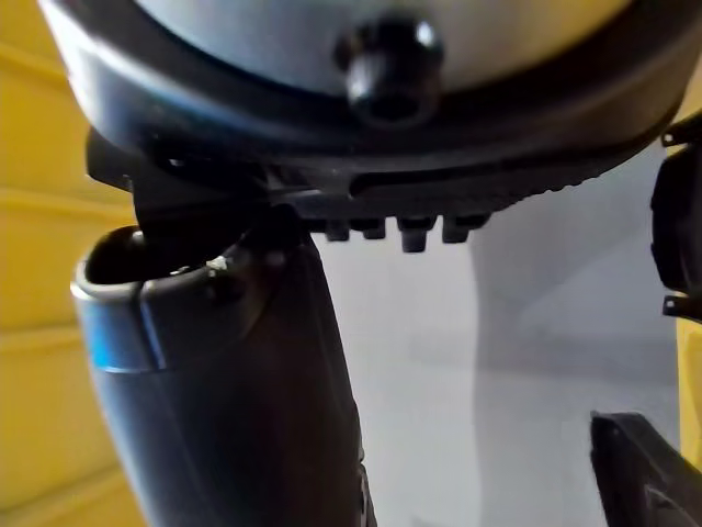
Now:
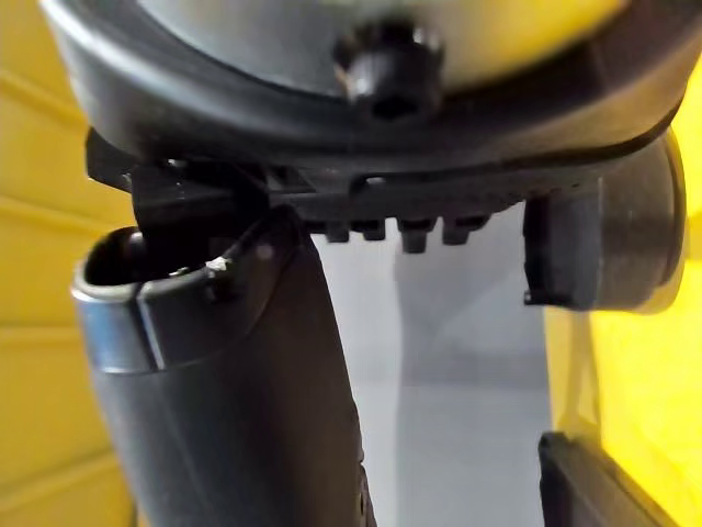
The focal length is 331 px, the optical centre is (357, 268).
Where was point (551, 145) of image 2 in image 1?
on the gripper
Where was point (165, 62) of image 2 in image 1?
moved
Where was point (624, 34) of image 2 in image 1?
on the gripper
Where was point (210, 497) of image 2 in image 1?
on the gripper
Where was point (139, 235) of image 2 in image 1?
on the gripper
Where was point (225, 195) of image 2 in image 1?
on the gripper
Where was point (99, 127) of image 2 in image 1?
on the gripper
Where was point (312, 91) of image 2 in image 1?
moved
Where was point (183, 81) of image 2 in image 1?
moved
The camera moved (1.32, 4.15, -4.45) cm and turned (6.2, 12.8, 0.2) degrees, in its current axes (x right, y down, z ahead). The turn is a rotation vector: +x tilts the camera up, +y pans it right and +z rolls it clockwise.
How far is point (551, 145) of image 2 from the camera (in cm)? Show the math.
Match in image 1: it moves with the camera, so can't triangulate
Estimated depth ≈ 6.1 cm
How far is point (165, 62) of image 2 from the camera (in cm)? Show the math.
Match in image 1: it moved, so can't triangulate
Estimated depth ≈ 5.1 cm
